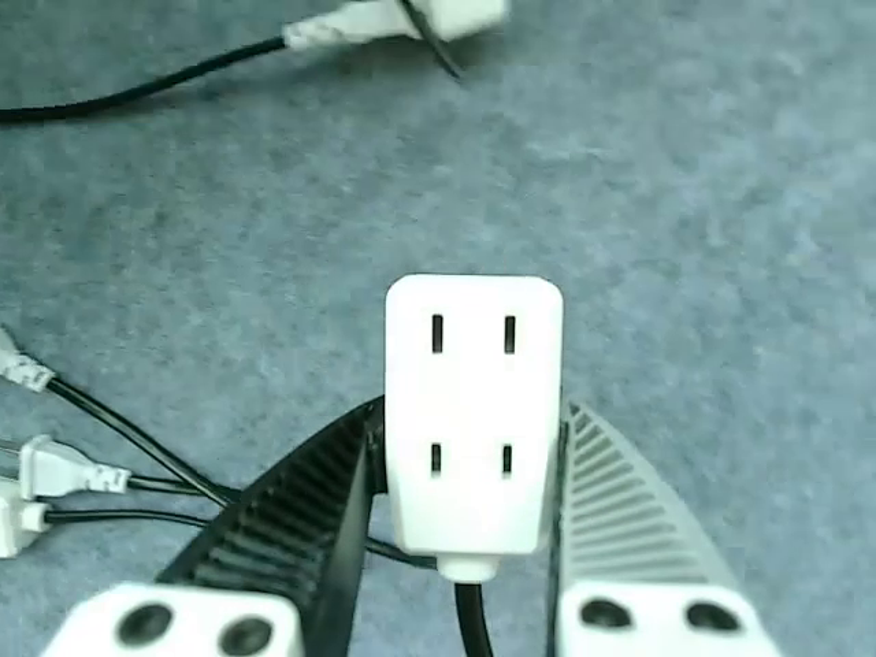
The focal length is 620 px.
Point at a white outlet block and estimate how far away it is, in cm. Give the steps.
Pixel: (474, 409)
Edges: (469, 585), (475, 276)
Size in pixels = sqrt((475 - 469)**2 + (585 - 276)**2) = 309 px
True size ~ 6.2 cm
Depth = focal length * true size / size in pixels = 620 * 6.2 / 309 = 12.4 cm
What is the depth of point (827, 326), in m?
0.20
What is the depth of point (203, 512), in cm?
25.1
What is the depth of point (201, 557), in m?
0.08
